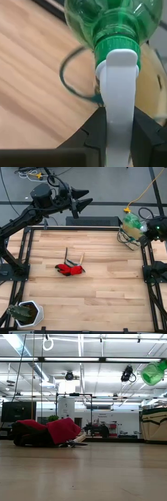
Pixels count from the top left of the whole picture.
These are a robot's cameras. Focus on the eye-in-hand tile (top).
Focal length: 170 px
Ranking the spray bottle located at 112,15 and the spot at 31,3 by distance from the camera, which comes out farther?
The spot at 31,3.
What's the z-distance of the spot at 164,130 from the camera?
0.069 m.
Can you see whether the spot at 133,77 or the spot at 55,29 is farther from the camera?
The spot at 55,29.
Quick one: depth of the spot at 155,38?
1.499 m.
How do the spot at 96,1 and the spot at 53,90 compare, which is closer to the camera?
The spot at 96,1.
